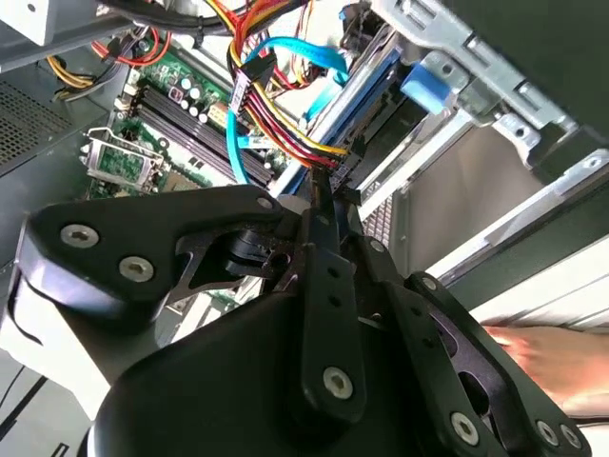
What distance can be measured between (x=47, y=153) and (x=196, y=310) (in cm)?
24.1

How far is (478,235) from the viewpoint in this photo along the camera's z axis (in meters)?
0.157

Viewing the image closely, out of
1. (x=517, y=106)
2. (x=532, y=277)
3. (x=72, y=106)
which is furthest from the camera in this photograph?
(x=72, y=106)

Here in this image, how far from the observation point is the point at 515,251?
0.149m

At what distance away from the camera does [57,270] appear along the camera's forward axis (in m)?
0.064

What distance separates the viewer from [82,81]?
0.291 m

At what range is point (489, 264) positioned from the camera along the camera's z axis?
156 millimetres

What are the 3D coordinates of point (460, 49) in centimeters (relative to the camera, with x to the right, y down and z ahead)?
(4.9, -5.5, 11.7)

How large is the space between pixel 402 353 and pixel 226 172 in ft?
0.966

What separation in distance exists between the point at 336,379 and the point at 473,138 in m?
0.255

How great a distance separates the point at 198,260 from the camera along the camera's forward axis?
0.100 metres

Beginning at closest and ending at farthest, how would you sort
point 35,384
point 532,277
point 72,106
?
point 532,277 < point 72,106 < point 35,384

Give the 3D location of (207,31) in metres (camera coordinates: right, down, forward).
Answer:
(-0.061, -0.125, 0.241)

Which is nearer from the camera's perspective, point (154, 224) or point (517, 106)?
point (154, 224)

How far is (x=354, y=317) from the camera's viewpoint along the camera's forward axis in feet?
0.267

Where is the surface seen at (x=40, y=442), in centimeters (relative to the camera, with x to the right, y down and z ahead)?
(-81.9, 67.3, 116.3)

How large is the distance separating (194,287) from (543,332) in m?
0.410

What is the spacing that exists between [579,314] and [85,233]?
452mm

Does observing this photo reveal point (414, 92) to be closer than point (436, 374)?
No

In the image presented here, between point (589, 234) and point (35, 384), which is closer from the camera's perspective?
point (589, 234)

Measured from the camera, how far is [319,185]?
0.465ft

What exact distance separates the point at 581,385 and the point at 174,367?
44.3cm

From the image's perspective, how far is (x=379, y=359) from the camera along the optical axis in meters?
0.083
